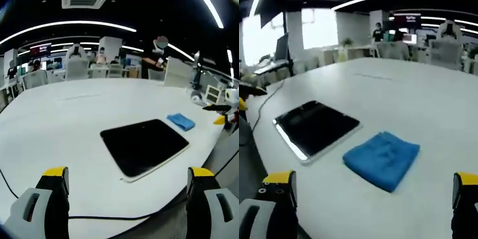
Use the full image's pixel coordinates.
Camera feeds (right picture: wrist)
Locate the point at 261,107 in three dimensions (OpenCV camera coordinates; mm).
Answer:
(-406, -45, 463)

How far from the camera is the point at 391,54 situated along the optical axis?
1.880 m

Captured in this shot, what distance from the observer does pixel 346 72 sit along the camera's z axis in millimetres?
788

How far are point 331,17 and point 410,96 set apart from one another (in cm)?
575.8

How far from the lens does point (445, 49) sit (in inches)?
58.06

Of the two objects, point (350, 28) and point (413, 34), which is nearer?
point (413, 34)

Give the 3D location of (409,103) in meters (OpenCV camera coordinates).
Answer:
(0.153, -0.048, 0.389)

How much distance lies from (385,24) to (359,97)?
4.191m

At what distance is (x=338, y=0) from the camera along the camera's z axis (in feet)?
12.057

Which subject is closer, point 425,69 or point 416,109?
point 416,109

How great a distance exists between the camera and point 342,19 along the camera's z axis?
4633 millimetres

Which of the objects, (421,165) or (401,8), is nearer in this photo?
(421,165)

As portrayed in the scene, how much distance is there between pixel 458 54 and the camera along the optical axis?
4.545 ft

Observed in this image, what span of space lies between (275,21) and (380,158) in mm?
5128

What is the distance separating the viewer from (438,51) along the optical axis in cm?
156.8

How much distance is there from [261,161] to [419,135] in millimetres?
339

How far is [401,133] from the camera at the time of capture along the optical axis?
27.7cm
